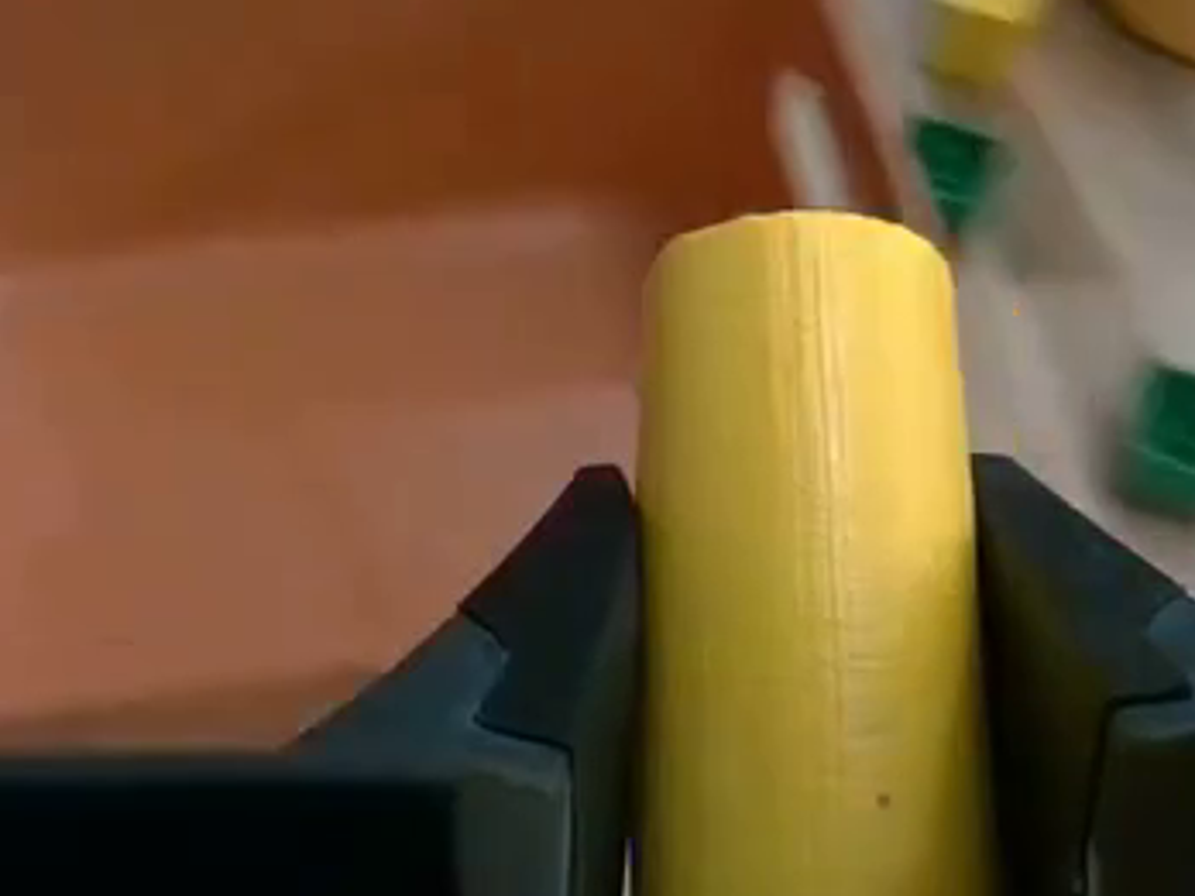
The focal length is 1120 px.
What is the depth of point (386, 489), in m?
0.292
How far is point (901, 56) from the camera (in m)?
0.404
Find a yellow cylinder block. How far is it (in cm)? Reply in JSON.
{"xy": [815, 839], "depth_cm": 7.4}
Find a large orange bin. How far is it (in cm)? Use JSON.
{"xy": [142, 190], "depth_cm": 32.5}
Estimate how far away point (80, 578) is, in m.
0.277
